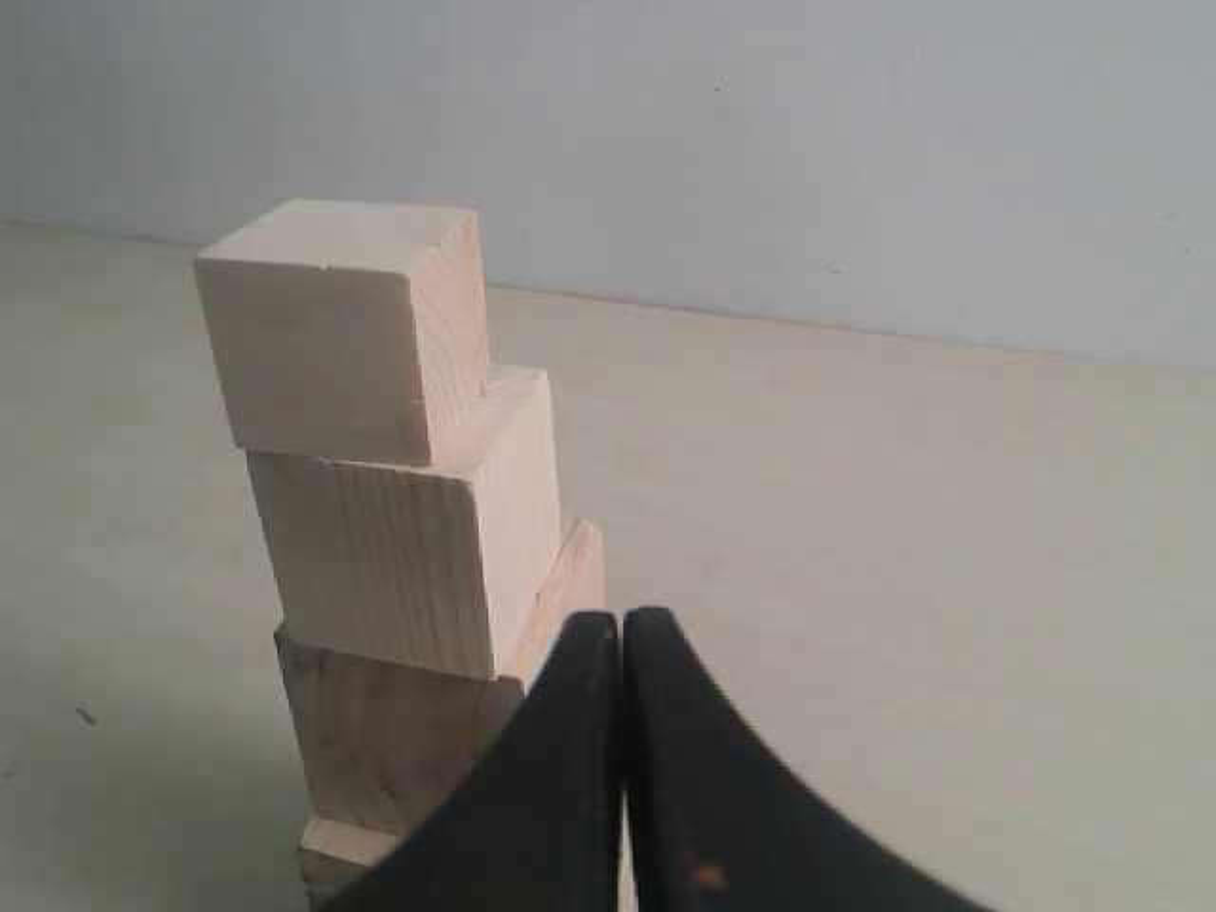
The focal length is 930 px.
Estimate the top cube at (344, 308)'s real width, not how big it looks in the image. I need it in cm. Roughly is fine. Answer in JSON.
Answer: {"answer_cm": 5}
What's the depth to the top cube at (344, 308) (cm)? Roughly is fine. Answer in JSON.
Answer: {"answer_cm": 16}
